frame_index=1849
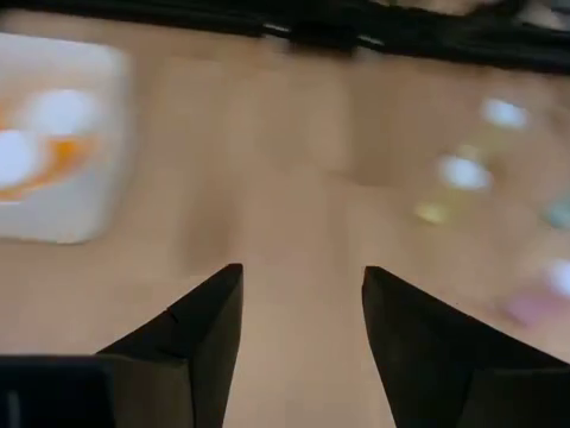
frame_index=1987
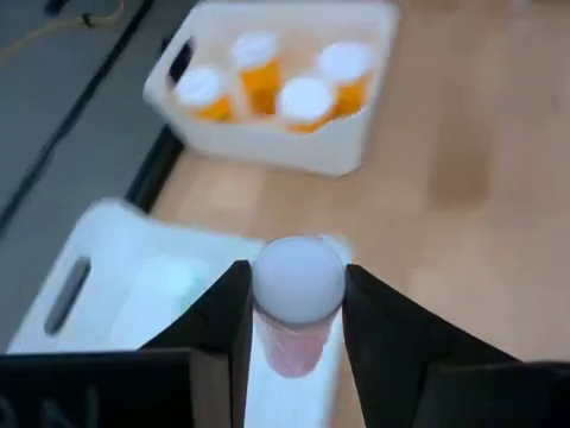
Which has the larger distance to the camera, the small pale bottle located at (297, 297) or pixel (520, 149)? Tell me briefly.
Looks like pixel (520, 149).
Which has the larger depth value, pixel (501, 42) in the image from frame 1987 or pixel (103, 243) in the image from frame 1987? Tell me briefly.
The more distant is pixel (501, 42) in the image from frame 1987.
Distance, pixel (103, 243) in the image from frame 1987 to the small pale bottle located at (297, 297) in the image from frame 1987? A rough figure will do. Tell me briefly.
Close to 9 inches.
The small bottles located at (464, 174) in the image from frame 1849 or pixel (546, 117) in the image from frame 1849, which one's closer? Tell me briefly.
the small bottles located at (464, 174) in the image from frame 1849
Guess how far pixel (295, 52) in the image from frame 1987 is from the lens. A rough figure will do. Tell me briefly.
Maybe 15 inches.
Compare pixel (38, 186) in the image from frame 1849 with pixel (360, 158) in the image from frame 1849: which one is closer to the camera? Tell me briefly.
It's pixel (38, 186) in the image from frame 1849.
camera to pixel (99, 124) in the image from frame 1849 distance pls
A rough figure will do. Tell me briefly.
Estimated at 10 inches.
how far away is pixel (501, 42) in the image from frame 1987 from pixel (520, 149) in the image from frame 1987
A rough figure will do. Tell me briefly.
Roughly 5 inches.
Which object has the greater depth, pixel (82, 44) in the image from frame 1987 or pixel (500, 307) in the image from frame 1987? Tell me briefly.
Pixel (82, 44) in the image from frame 1987 is further.
